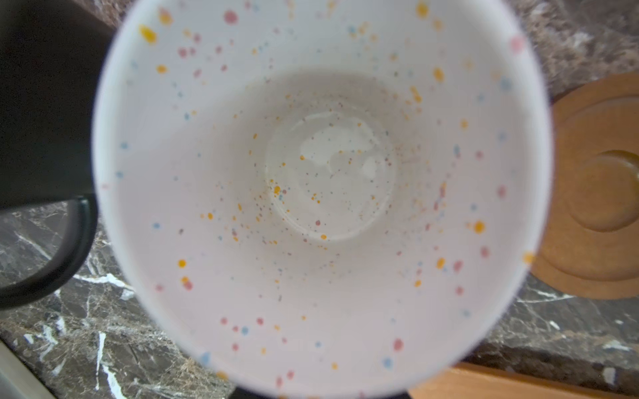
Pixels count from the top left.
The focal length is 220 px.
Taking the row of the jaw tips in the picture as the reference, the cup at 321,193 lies above it.
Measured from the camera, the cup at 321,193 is 13.0 centimeters away.
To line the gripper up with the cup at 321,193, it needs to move 0.2 centimeters right.
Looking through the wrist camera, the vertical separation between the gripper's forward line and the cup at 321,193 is 3.3 centimeters up.
